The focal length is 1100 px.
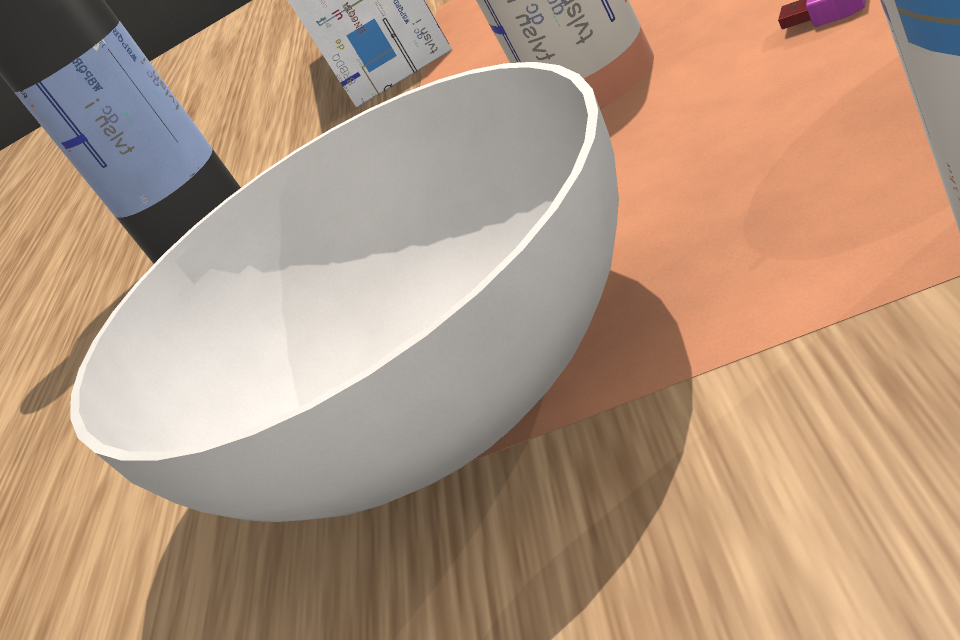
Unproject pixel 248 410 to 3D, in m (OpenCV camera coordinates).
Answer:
(-0.078, 0.030, 0.369)

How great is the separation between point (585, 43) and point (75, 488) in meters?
0.270

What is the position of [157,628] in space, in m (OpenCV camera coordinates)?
(-0.097, 0.093, 0.331)

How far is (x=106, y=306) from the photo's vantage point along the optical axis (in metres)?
0.583

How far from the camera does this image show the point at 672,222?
0.364m

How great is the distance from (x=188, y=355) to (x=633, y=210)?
0.161 m

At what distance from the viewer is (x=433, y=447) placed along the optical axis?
267 millimetres

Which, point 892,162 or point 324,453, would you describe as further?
point 892,162

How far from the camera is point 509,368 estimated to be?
10.41 inches

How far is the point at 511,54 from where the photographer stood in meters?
0.465

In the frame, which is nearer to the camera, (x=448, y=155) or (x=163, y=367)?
(x=163, y=367)

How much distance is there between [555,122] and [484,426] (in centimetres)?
11.9

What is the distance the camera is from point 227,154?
69.3cm

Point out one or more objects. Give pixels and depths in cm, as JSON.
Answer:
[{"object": "bowl", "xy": [358, 293], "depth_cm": 40.0}]

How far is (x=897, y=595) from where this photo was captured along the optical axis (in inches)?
8.47

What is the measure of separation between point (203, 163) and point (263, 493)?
12.43 inches

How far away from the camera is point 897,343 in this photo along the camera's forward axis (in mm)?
269

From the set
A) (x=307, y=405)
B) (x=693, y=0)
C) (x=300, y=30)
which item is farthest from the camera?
(x=300, y=30)
